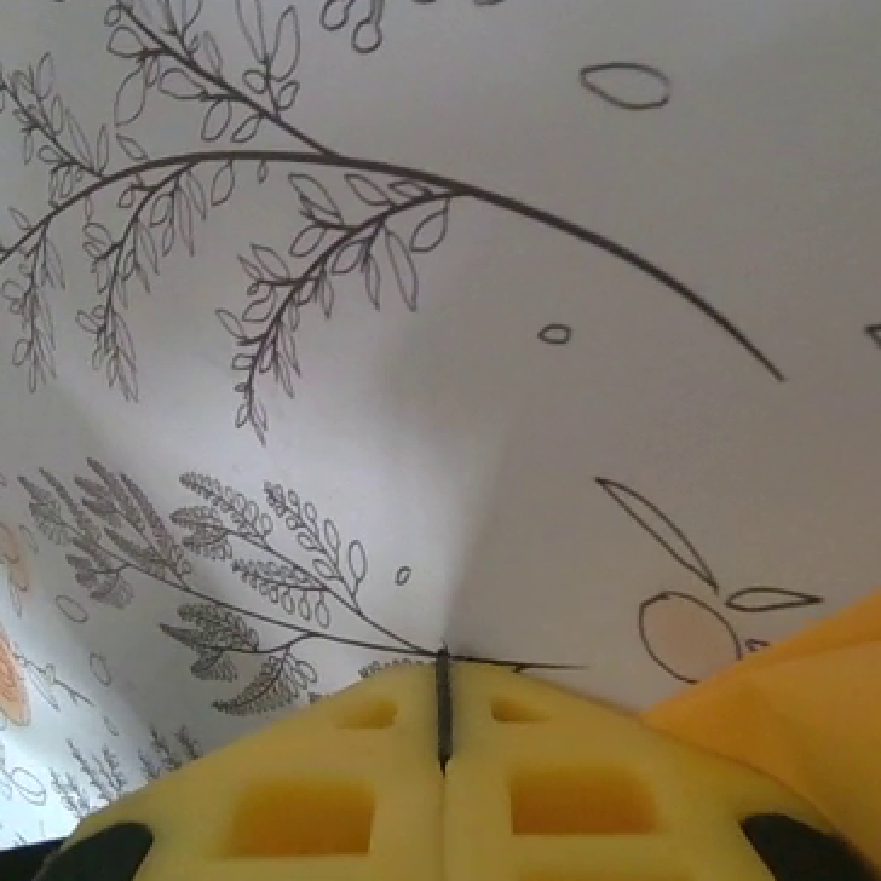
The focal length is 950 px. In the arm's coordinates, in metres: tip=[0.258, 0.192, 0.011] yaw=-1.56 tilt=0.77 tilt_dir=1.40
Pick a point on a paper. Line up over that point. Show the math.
Paper: pixel (272, 235)
Spot straight below the gripper: (458, 700)
Offset right in the image ≈ -0.023 m
Offset up in the image ≈ 0.045 m
Image right, in the arm's axes = (cos(yaw), sin(yaw)) = (cos(-1.56), sin(-1.56)) = (0.011, -1.000)
Image up, in the arm's axes = (-sin(yaw), cos(yaw)) = (1.000, 0.011)
Move = offset right · image right + offset up · image up = -0.023 · (0.011, -1.000) + 0.045 · (1.000, 0.011) = (0.045, 0.023) m
Target = tip + move = (0.258, 0.192) + (0.045, 0.023) = (0.303, 0.215) m
Distance to move = √(0.045² + 0.023²) = 0.051 m
Already lined up (within 0.02 m)? 0.051 ≥ 0.02, so no
